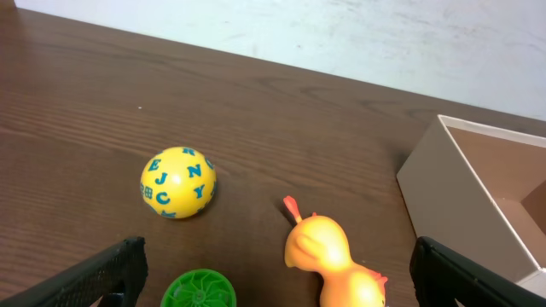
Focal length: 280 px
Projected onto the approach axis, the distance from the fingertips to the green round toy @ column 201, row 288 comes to 0.07 meters.
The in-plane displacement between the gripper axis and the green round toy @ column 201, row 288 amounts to 0.05 meters left and 0.10 meters down.
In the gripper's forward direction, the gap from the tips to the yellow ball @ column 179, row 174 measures 0.13 meters.
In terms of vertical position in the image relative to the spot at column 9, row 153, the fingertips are further down.
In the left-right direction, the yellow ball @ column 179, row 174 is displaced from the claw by 0.08 meters left.
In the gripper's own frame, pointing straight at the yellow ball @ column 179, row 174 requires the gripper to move down.
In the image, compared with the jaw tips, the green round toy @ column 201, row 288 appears lower.
